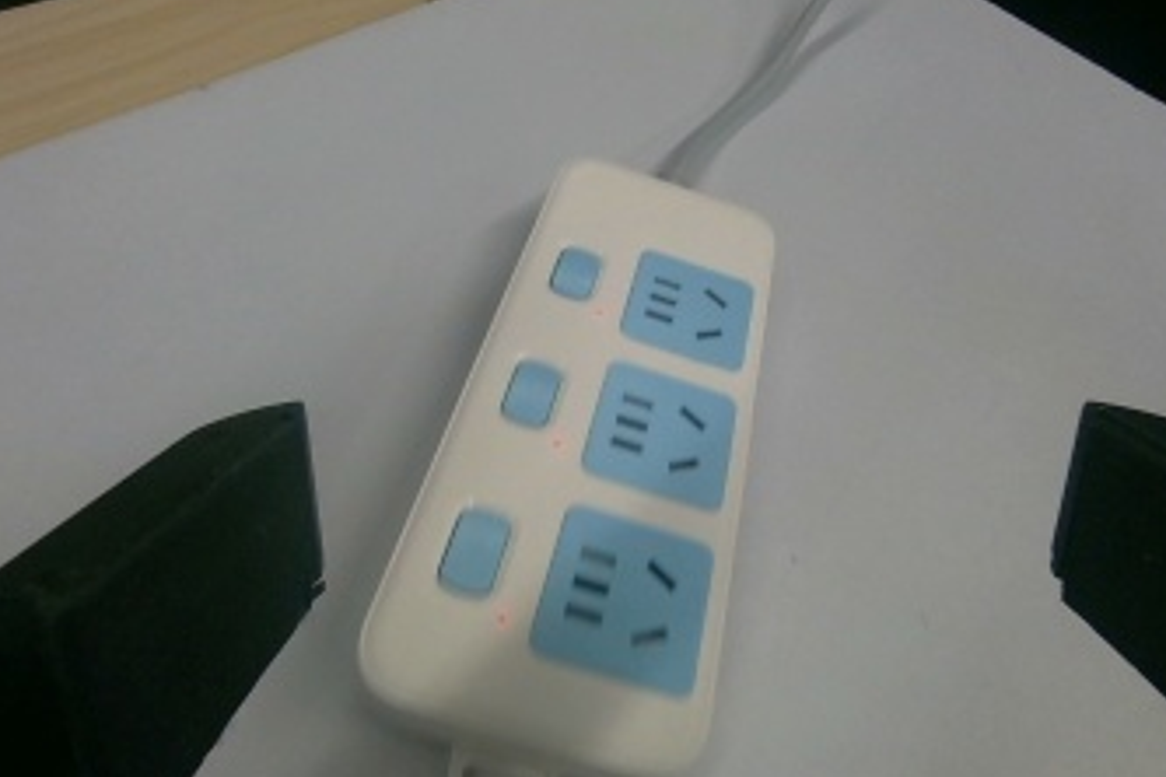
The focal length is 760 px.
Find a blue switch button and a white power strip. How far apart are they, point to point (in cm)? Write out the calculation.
Blue switch button: at (477, 537), depth ≈ 15.8 cm
White power strip: at (547, 621), depth ≈ 15.2 cm
Offset across the image ≈ 2.2 cm
Depth offset = 15.8 − 15.2 = 0.6 cm
Straight-line distance = √(offset across the image² + depth offset²) = √(2.2² + 0.6²) = 2.3 cm
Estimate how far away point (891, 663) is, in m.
0.197
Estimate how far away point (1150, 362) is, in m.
0.291
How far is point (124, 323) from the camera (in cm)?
19.9
